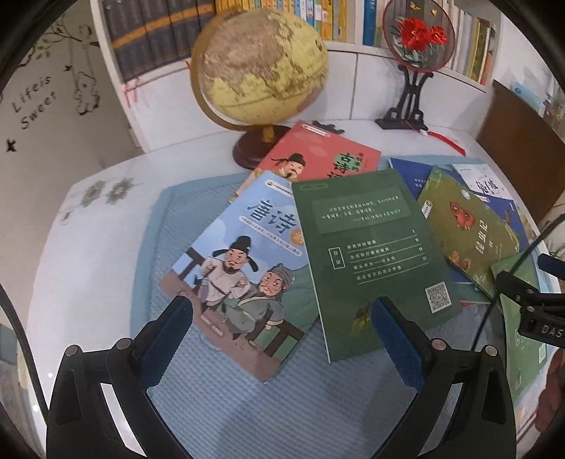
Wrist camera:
I want to know how far the spot at column 196, row 91 is from the camera. Measure in cm. Answer in a sentence.
Answer: From the viewpoint of this photo, the spot at column 196, row 91 is 21.5 cm away.
Looking at this photo, what's the depth of the spot at column 384, row 334? Measure in cm. Answer in a sentence.
Answer: The photo places the spot at column 384, row 334 at a depth of 8.8 cm.
Camera distance of the spot at column 119, row 243? Measure in cm. Answer in a sentence.
Answer: The depth of the spot at column 119, row 243 is 28.3 cm.
Give an estimate of the distance between the spot at column 384, row 334 and the spot at column 119, row 243. Measure in cm. Answer in a sentence.
Answer: Taking depth into account, the spot at column 384, row 334 and the spot at column 119, row 243 are 36.7 cm apart.
Is the spot at column 137, row 302 more than 35 cm from where the picture was taken? Return a boolean.
Answer: false
